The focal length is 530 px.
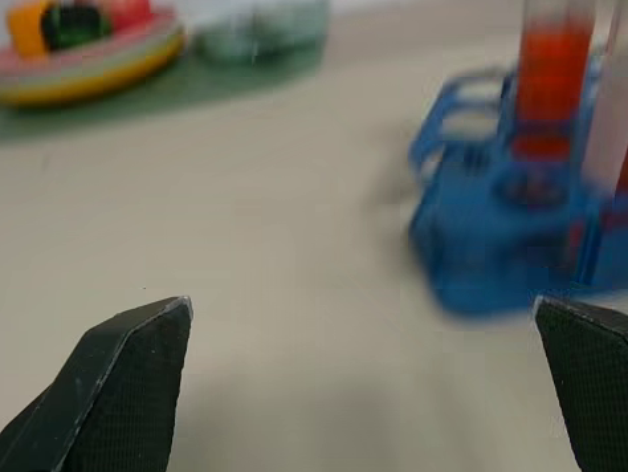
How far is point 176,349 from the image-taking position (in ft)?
0.304

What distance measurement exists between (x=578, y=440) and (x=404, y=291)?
0.144 meters

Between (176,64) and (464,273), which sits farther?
(176,64)

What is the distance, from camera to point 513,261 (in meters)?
0.217

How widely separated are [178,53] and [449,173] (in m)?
0.444

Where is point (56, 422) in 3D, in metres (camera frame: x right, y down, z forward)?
(-0.030, 0.022, 0.060)

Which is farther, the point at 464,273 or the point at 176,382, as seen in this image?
the point at 464,273

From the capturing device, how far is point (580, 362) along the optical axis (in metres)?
0.085

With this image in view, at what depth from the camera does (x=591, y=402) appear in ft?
0.266

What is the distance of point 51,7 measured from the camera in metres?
0.511

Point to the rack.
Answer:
(527, 248)

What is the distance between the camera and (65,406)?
0.062 metres

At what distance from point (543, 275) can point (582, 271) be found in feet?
0.048

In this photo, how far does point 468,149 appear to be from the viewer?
0.245 meters

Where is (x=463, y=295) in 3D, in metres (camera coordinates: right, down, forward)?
(0.061, 0.024, 0.214)

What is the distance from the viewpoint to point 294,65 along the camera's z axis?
1.691 ft

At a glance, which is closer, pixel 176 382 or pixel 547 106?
pixel 176 382

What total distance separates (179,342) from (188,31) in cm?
60.0
